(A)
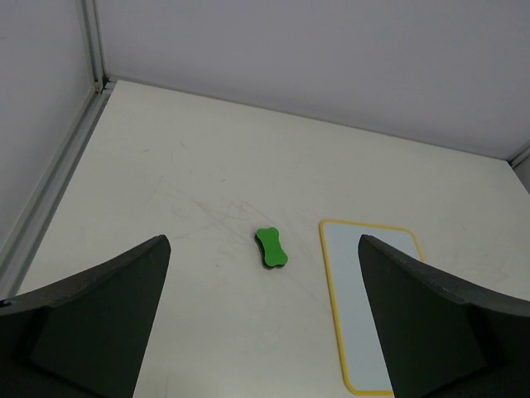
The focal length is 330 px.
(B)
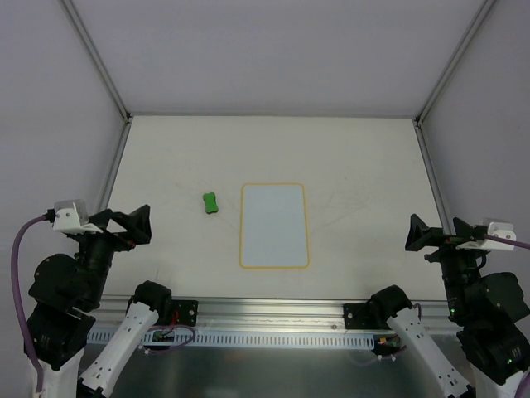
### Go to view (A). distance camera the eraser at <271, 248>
0.551 m.

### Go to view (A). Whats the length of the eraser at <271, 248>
I'd put the eraser at <271, 248> at 0.072 m.

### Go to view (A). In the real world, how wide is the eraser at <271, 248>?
Looks like 0.037 m.

